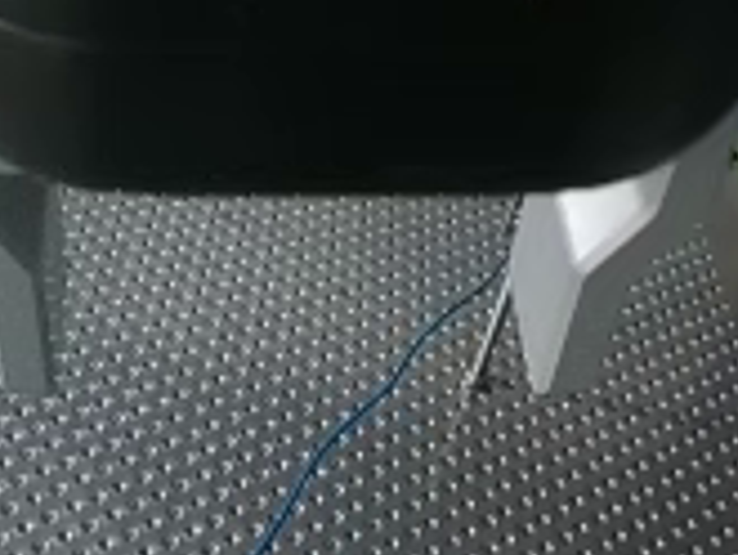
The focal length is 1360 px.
1. Distance of pixel [713, 409] from the lens, in cm? No need to be exact.
Somewhere near 84 cm.
2. Pixel [525, 378] is how far from the camera, in cm? No need to be exact.
Maybe 82 cm.
3. Pixel [279, 333] is further than pixel [230, 530] by how much, in cm? No need to be exact.
About 14 cm.
